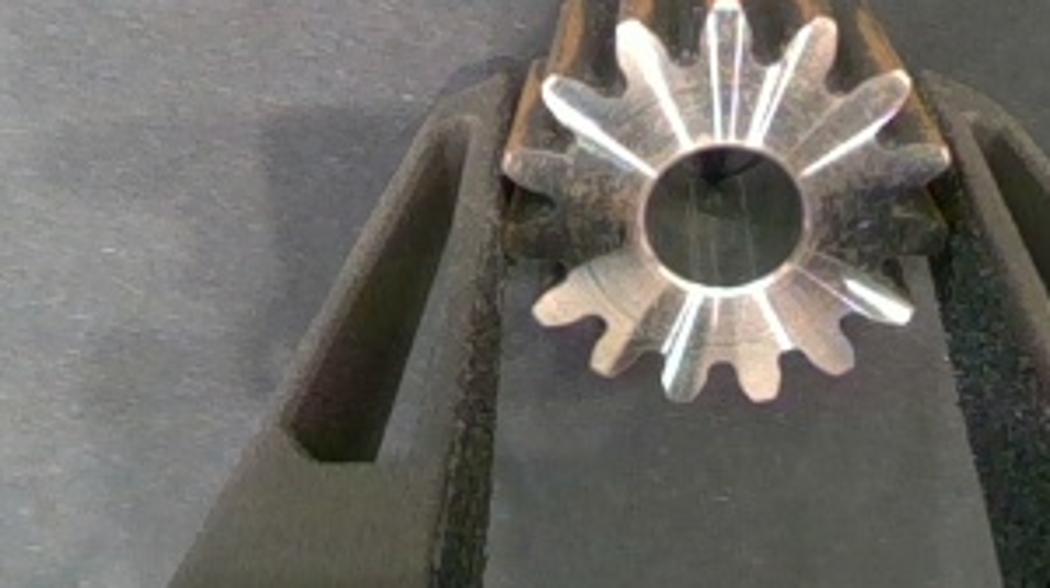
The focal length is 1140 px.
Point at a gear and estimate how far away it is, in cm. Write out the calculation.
Location: (740, 197)
Edges: (523, 102), (919, 240)
Size in the image = √((919 - 523)² + (240 - 102)²) = 419 px
Real size ≈ 4.0 cm
Distance = focal length × real size / size in the image = 1140 × 4.0 / 419 = 10.9 cm
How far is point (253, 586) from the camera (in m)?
0.068
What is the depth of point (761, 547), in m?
0.155
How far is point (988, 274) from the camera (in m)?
0.095
